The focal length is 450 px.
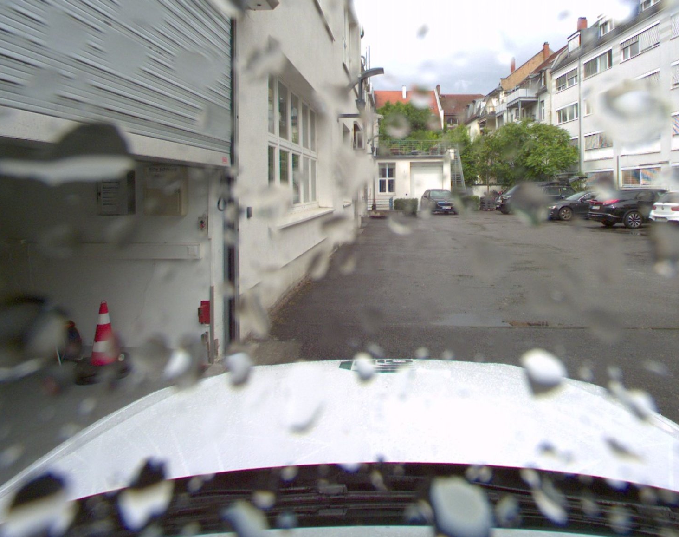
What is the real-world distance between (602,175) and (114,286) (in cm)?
3824

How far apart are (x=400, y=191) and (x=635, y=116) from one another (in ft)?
56.5

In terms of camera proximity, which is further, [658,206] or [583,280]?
[658,206]

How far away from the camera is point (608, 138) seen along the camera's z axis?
3229 centimetres

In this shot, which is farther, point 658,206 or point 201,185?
point 658,206

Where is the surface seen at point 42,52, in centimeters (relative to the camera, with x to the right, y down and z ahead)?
(-122, -88, 182)

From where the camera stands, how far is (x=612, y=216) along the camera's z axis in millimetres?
15568

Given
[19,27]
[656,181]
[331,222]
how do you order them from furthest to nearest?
[656,181], [331,222], [19,27]

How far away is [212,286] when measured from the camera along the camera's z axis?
4.14 metres

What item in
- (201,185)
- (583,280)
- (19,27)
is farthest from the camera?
(583,280)

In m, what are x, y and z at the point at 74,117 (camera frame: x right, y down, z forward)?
(-1.20, -0.68, 2.04)

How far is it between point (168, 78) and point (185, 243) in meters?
1.61

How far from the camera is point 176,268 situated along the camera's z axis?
4158 millimetres

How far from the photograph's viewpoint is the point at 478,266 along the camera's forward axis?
326 inches

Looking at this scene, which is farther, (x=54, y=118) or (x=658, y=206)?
(x=658, y=206)

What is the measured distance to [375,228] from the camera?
16.3 meters

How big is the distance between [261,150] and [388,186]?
95.6 feet

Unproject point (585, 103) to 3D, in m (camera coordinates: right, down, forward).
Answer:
(20.92, -13.62, 35.04)

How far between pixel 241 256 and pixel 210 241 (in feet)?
1.04

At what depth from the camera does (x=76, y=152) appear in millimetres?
2090

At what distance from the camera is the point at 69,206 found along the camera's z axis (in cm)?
421

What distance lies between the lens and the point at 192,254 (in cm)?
407

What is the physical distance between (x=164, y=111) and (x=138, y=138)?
0.38 metres
